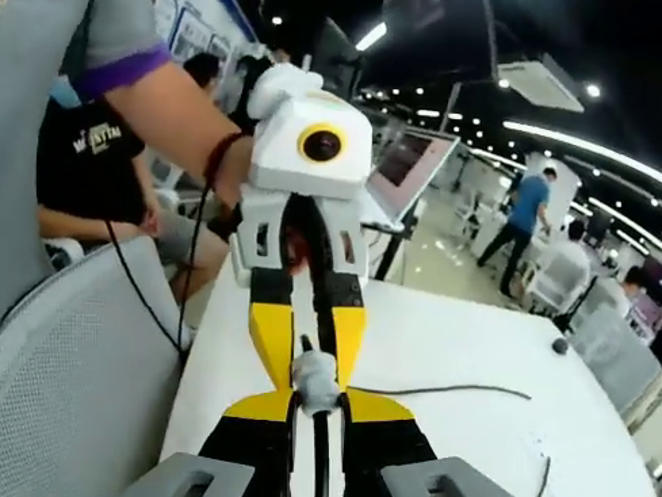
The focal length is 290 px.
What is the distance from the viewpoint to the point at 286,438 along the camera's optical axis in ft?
0.220

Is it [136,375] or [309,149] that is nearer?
[309,149]

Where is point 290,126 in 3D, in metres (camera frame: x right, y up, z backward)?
(-0.022, 0.067, -0.147)

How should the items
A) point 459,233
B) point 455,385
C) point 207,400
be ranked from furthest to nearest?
point 459,233 → point 455,385 → point 207,400

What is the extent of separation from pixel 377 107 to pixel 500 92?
2.557 m

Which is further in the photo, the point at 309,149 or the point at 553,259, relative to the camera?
the point at 553,259

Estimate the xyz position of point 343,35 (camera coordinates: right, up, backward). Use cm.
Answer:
(8.7, 112.2, -121.4)

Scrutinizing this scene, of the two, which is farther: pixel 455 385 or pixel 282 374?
pixel 455 385

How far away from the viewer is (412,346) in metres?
0.515

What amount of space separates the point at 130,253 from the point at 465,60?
0.628 m

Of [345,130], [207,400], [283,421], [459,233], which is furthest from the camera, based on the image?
[459,233]

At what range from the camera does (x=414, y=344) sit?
1.708 feet

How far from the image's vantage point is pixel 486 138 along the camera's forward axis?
5.196 metres

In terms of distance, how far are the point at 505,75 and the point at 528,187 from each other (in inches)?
51.60

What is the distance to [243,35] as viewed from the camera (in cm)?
323.1

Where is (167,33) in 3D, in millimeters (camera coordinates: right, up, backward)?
(-1259, 1745, -1523)

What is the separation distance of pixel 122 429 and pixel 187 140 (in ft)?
1.005

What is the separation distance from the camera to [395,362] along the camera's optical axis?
459 mm

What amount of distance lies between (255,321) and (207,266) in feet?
3.028

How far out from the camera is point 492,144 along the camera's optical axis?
5168 mm

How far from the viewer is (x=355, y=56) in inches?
52.92

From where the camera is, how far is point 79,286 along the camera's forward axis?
18.3 cm

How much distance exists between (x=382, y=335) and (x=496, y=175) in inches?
220.43
